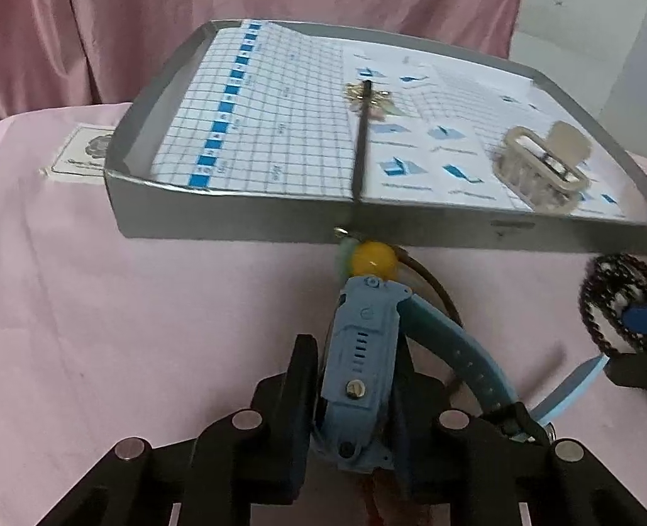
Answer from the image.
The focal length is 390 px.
Query: Identify the one closer to the camera: the point at column 177, row 489 or the point at column 109, row 335.
[1] the point at column 109, row 335
[2] the point at column 177, row 489
Result: 2
Query: Does the point at column 532, row 310 fall at a range of less than 0.41 m from the camera?
[1] No
[2] Yes
Result: 2
Query: Compute the norm of the vector from the point at column 177, row 489 to the point at column 614, row 465.
[1] 0.236 m
[2] 0.165 m
Result: 2
